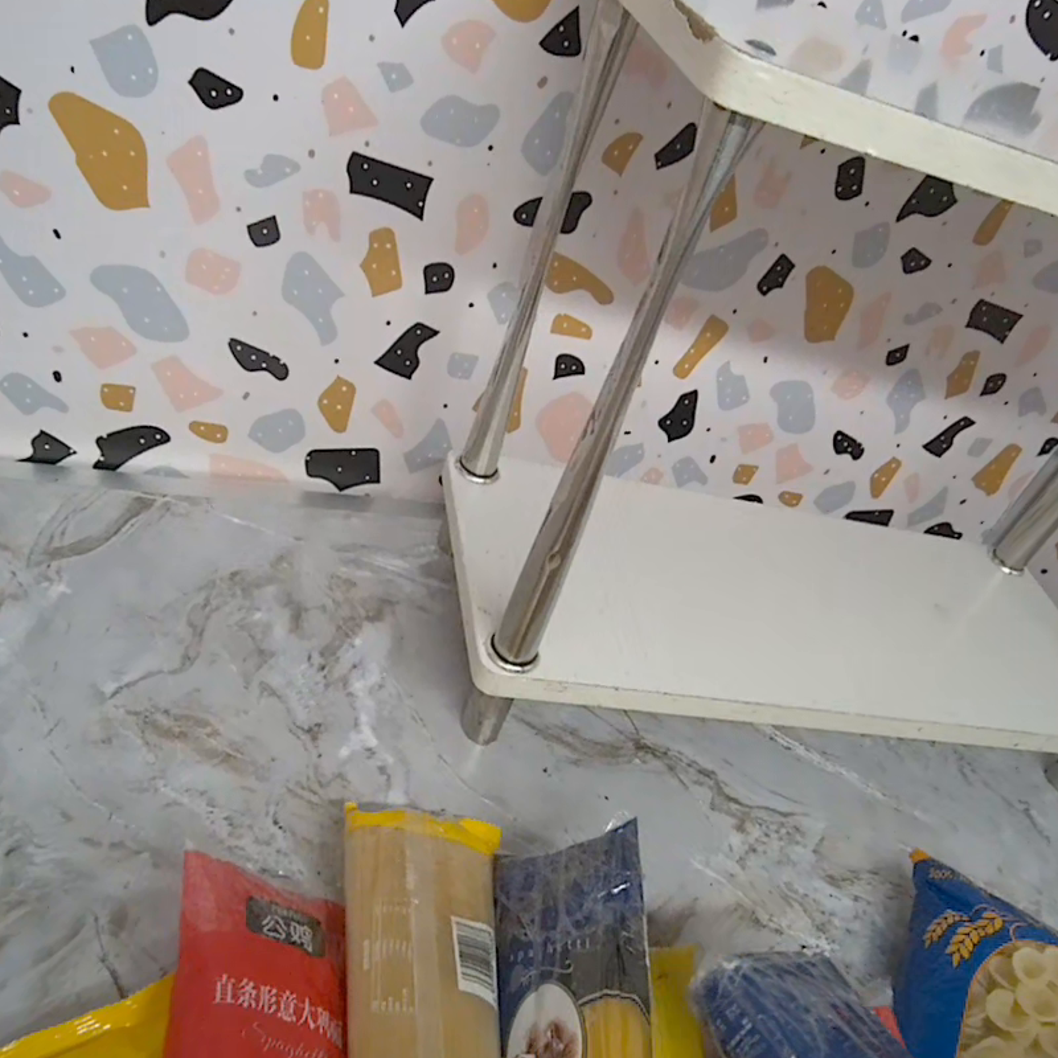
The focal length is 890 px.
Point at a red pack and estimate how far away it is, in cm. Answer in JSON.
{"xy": [257, 971], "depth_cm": 35.7}
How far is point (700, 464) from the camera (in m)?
0.754
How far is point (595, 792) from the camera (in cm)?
53.3
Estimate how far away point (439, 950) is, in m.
0.389
